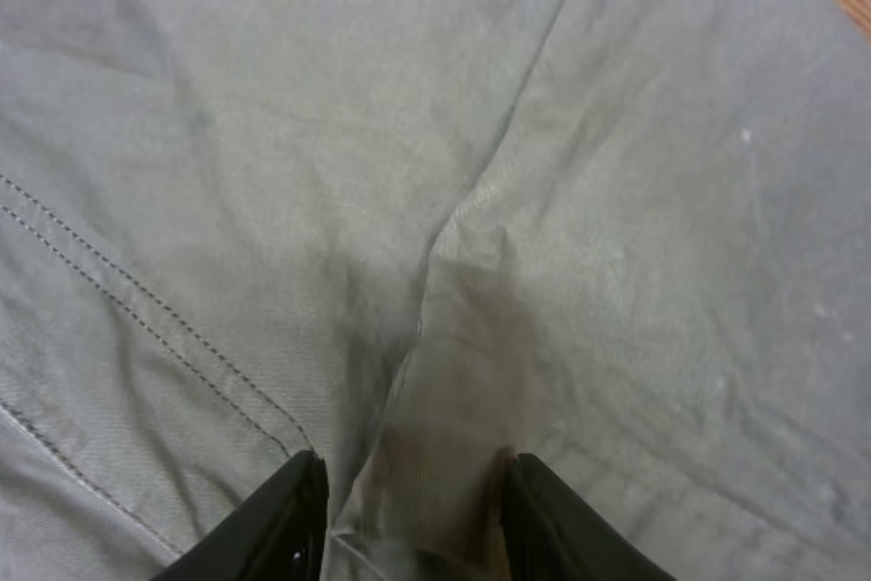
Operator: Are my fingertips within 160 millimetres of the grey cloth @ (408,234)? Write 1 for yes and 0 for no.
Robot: 1
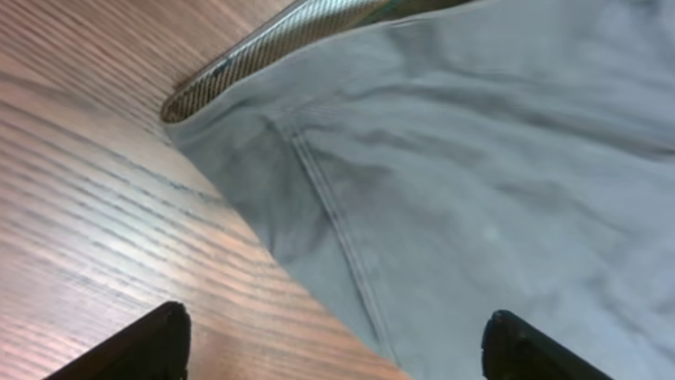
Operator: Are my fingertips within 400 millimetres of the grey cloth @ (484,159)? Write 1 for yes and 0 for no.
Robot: 1
